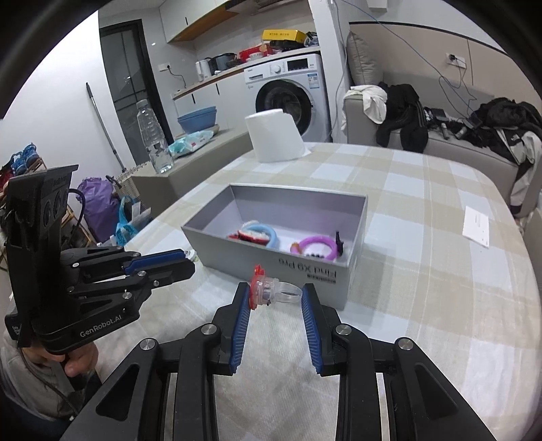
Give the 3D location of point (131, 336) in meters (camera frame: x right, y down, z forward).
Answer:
(-0.173, 0.119, 0.183)

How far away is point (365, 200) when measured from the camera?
0.617 feet

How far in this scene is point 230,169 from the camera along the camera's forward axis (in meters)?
0.504

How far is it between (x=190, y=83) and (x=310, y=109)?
174.1cm

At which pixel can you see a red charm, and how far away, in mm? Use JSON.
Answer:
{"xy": [271, 289], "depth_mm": 118}

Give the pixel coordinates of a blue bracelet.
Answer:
(268, 232)

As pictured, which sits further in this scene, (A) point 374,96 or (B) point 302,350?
(A) point 374,96

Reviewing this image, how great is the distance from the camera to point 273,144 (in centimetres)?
45.6

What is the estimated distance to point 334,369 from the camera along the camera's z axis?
0.063 meters

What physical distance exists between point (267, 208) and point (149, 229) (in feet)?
0.845

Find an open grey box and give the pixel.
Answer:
(357, 231)

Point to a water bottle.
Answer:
(154,139)

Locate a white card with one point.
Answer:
(477, 225)

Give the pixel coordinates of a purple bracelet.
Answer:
(320,244)

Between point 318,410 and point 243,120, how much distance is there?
186.4 centimetres

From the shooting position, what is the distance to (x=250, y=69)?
1.169m

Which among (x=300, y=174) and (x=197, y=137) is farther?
(x=197, y=137)

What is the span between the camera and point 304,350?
0.155 metres

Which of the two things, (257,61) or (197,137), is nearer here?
(197,137)

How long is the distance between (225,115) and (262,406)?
200.0cm

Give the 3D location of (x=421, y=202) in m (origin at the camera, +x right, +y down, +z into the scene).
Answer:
(0.229, -0.052, 0.271)

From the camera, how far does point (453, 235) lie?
0.207 m

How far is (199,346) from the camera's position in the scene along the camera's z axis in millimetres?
66
